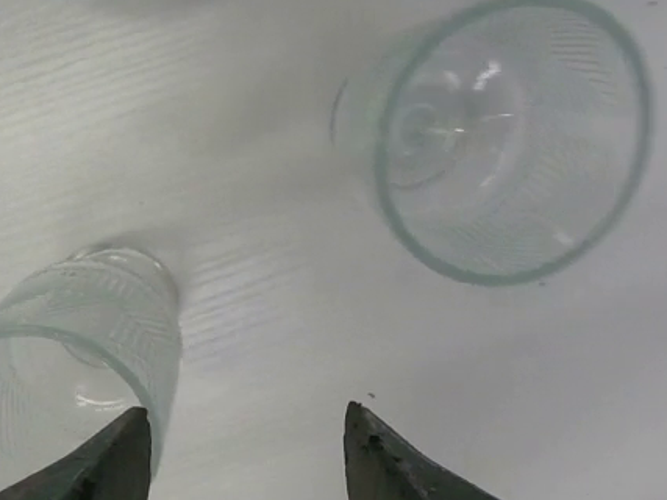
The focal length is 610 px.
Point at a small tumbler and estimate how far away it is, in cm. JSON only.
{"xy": [494, 133], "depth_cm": 25.2}
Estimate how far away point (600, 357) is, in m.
0.294
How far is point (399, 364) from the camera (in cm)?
29.0
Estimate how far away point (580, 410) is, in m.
0.305
